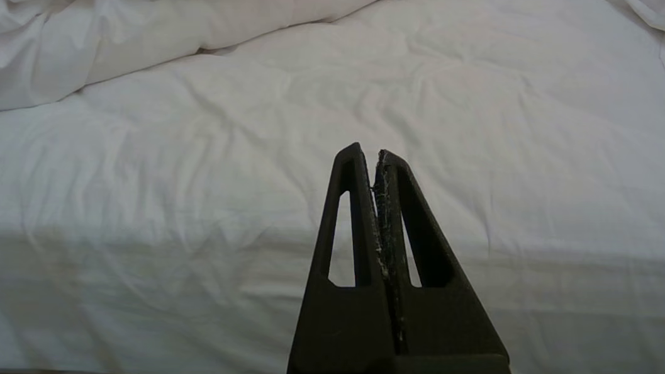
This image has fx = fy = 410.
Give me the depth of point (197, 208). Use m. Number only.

0.373

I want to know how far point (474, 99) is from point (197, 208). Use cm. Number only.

31.8

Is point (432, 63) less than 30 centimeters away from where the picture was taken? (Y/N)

N

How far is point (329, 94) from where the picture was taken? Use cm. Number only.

48.1

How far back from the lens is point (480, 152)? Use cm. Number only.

39.1

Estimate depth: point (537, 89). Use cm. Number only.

46.5

